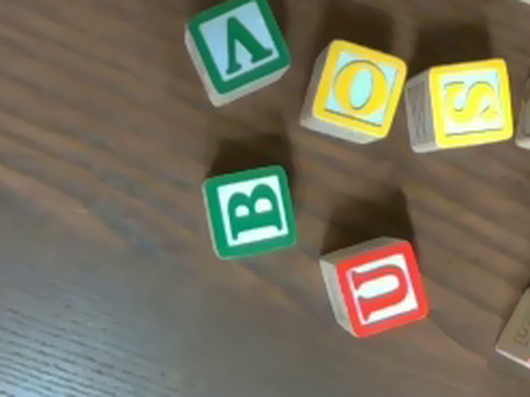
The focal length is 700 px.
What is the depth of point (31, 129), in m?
0.281
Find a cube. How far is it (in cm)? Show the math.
Location: (234, 39)
Edge pixels: (219, 7), (256, 89)
Span in pixels = sqrt((256 - 219)^2 + (89 - 7)^2) = 90 px
Actual span ≈ 3.2 cm
Depth = focal length * actual span / span in pixels = 700 * 3.2 / 90 = 24.9 cm
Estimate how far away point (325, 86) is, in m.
0.255
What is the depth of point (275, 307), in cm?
29.1
